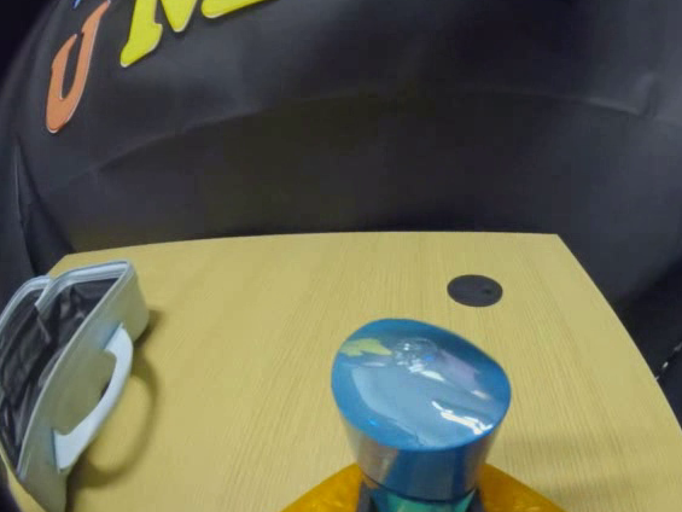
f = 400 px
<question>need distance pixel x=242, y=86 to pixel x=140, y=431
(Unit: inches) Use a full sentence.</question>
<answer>In the real scene, pixel x=242, y=86 and pixel x=140, y=431 are separated by 20.5 inches, point to point.</answer>
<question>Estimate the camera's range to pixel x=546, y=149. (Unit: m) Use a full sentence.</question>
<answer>Relative to the camera, pixel x=546, y=149 sits at a depth of 0.507 meters.</answer>
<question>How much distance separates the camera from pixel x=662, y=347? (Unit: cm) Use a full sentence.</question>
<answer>Pixel x=662, y=347 lies at roughly 65.3 centimeters from the camera.</answer>
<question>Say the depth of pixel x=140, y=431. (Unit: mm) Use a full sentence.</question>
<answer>Pixel x=140, y=431 lies at roughly 256 millimeters from the camera.</answer>
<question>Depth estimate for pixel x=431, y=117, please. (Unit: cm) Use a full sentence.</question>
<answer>From the viewpoint of this photo, pixel x=431, y=117 is 51.9 centimeters away.</answer>
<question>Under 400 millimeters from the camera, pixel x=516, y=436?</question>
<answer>yes</answer>
